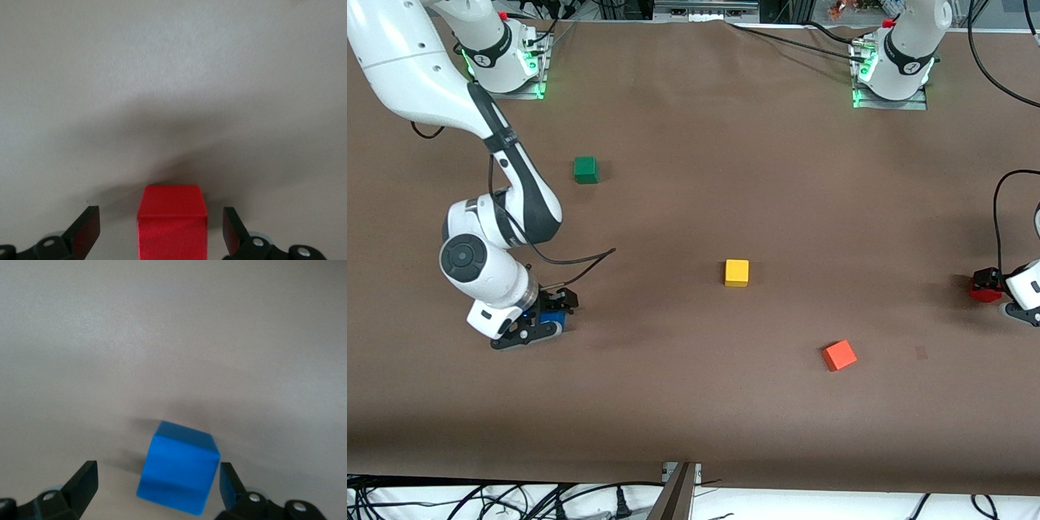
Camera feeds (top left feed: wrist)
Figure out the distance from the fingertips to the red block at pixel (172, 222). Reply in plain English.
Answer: I estimate 2.9 cm.
